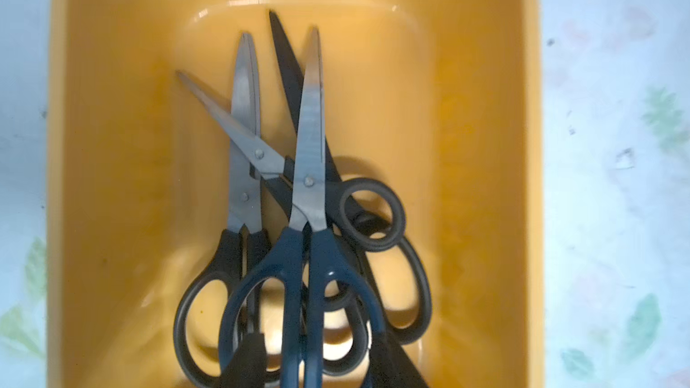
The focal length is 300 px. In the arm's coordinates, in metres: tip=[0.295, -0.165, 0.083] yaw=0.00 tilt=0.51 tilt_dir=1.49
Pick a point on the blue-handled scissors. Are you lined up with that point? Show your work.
Blue-handled scissors: pixel (280, 265)
Spot straight below the gripper: (316, 310)
Offset right in the picture ≈ -0.014 m
Offset up in the picture ≈ 0.013 m
Picture right, in the arm's axes = (cos(yaw), sin(yaw)) = (cos(0.00), sin(0.00)) = (1.000, 0.000)
Picture up, in the arm's axes = (-sin(yaw), cos(yaw)) = (0.000, 1.000)
Move = offset right × picture right + offset up × picture up = -0.014 × (1.000, 0.000) + 0.013 × (0.000, 1.000) = (-0.014, 0.013) m
Target = tip + move = (0.295, -0.165) + (-0.014, 0.013) = (0.281, -0.152) m
Length of the move = √((-0.014)² + 0.013²) = 0.019 m
Lined up (within 0.02 m)? 0.019 < 0.02, so yes
